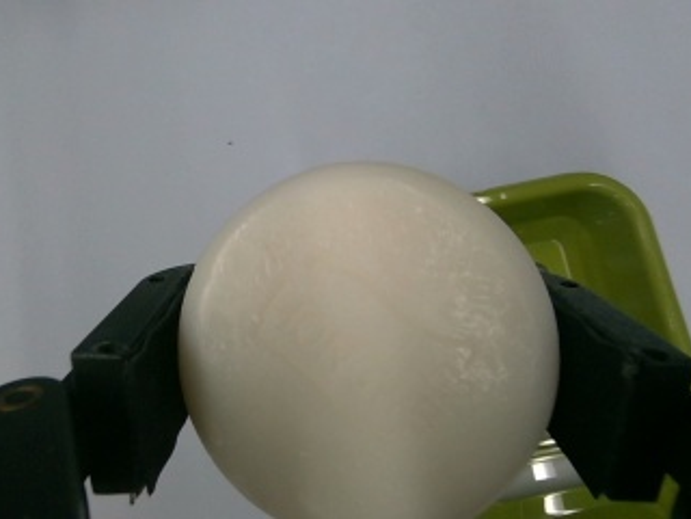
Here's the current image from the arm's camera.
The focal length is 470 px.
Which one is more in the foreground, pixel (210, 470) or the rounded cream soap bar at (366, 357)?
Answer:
rounded cream soap bar at (366, 357)
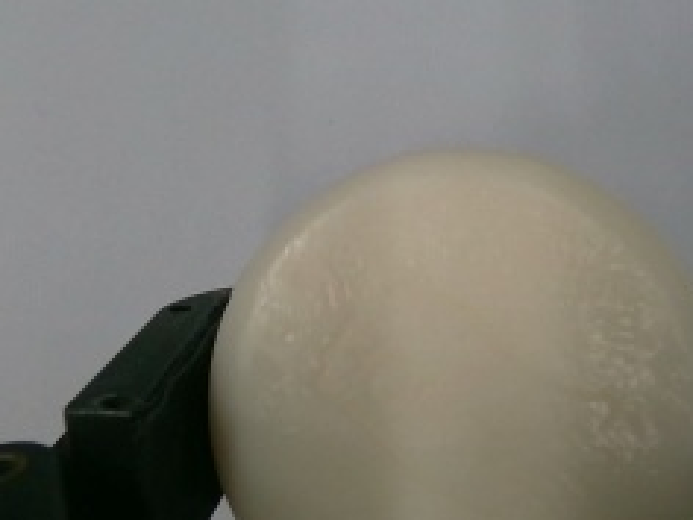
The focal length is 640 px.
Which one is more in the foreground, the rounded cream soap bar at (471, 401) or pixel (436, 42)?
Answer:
rounded cream soap bar at (471, 401)
